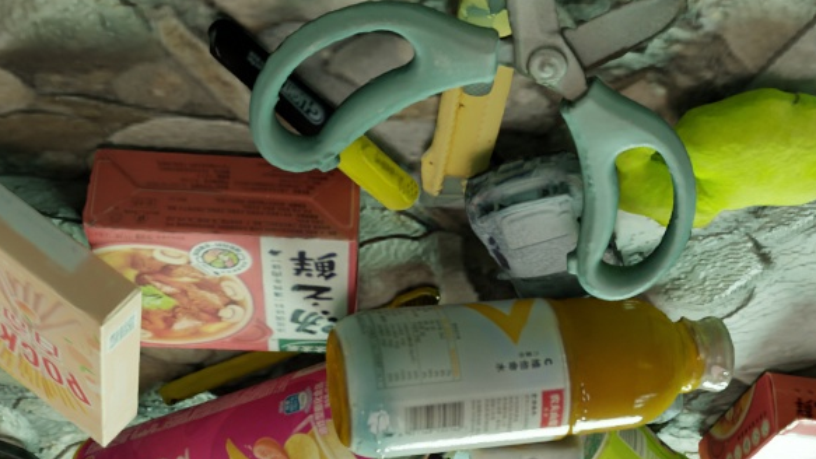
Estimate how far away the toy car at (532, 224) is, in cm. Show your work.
Endpoints: (526, 159), (526, 297)
Real size ≈ 6.2 cm
Size in pixels = 297 - 159 = 138 px
Focal length ≈ 1280 px
Depth = focal length * real size / size in pixels = 1280 * 6.2 / 138 = 57.5 cm
